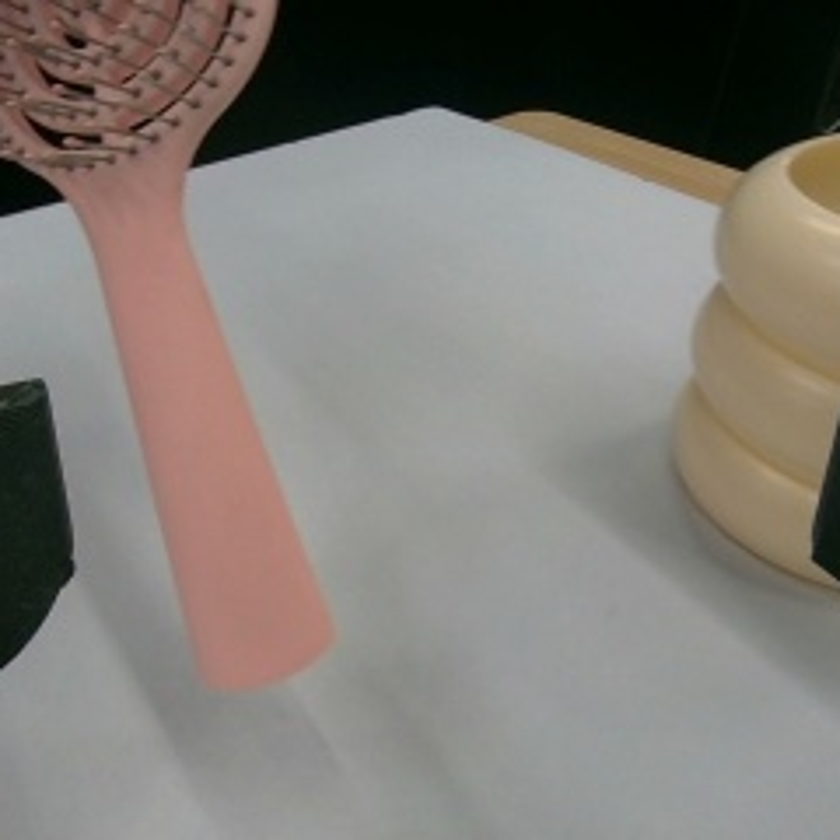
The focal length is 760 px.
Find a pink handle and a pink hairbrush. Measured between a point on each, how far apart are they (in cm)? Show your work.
Pink handle: at (257, 614), depth ≈ 15.4 cm
Pink hairbrush: at (82, 89), depth ≈ 14.3 cm
Difference in the image plane ≈ 10.6 cm
Depth difference = 15.4 - 14.3 = 1.1 cm
Total distance = √(difference in the image plane² + depth difference²) = √(10.6² + 1.1²) = 10.7 cm
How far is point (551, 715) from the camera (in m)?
0.186
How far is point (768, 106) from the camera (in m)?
1.361
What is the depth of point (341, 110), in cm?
79.3
